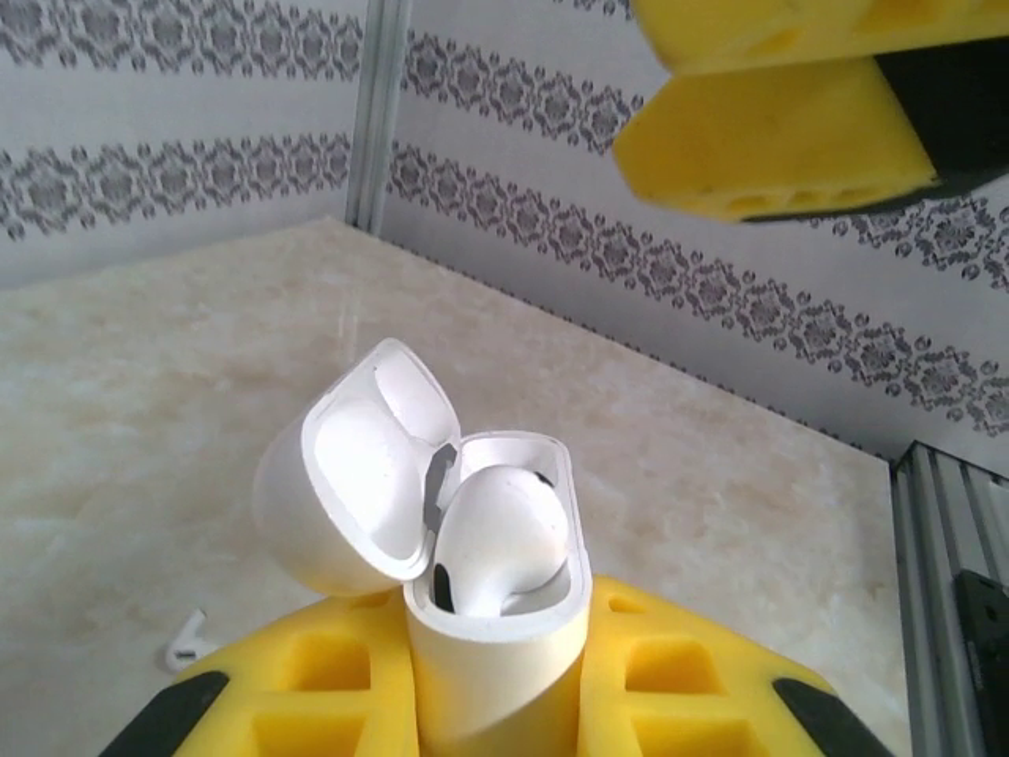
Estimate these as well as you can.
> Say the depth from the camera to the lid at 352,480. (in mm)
~68 mm
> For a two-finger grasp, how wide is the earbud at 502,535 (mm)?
~14 mm
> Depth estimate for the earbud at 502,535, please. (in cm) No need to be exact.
~7 cm
